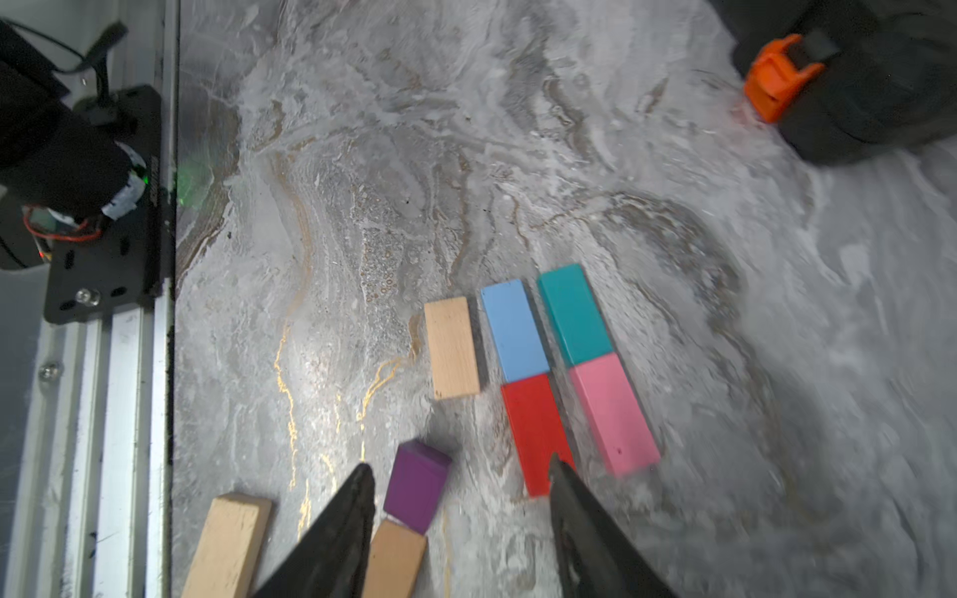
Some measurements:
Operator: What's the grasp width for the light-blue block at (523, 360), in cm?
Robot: I'd estimate 2.8 cm.
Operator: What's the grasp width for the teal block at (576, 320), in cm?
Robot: I'd estimate 3.2 cm.
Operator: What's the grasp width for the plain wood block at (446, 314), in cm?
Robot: I'd estimate 2.9 cm.
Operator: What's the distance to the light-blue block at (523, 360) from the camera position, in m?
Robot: About 0.210 m from the camera.
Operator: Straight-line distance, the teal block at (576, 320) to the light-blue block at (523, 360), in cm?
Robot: I'd say 4.3 cm.
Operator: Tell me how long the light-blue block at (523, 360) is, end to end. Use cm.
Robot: That's around 5.9 cm.
